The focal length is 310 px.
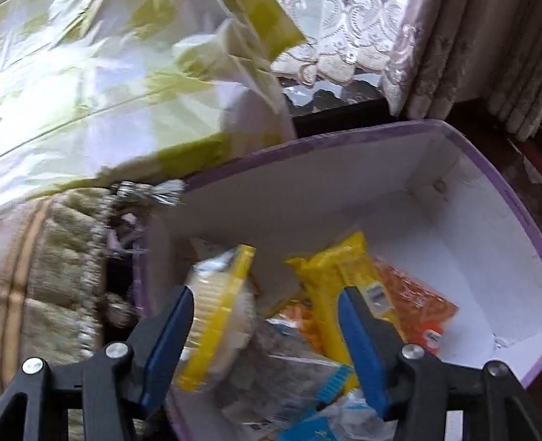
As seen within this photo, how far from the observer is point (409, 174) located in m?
0.340

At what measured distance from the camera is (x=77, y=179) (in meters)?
0.187

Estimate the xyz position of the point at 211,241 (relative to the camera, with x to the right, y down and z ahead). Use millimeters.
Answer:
(-58, 21, 295)

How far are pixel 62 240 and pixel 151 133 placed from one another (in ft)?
0.340

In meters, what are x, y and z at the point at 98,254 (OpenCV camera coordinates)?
(-0.105, 0.021, 0.164)

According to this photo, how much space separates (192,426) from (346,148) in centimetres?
24.5

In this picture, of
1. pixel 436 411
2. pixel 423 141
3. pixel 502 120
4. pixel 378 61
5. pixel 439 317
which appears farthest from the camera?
pixel 502 120

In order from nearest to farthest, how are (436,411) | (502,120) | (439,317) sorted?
1. (436,411)
2. (439,317)
3. (502,120)

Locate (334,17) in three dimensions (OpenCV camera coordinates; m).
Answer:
(0.209, -0.658, 0.823)

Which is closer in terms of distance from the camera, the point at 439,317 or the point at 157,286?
the point at 157,286

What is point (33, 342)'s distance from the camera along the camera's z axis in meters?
0.103

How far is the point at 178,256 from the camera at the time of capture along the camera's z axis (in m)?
0.272

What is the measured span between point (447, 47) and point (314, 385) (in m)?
1.012

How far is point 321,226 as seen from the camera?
33.5 cm

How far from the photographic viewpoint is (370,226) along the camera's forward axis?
339mm

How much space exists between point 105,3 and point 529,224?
54.3cm

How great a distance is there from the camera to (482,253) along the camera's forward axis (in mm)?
276

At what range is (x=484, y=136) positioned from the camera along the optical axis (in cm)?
122.6

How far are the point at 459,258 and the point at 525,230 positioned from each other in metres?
0.099

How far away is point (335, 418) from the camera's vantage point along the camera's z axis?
0.175 meters

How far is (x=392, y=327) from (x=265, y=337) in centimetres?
14.4

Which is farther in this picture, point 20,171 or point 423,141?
point 423,141

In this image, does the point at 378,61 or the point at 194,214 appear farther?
the point at 378,61
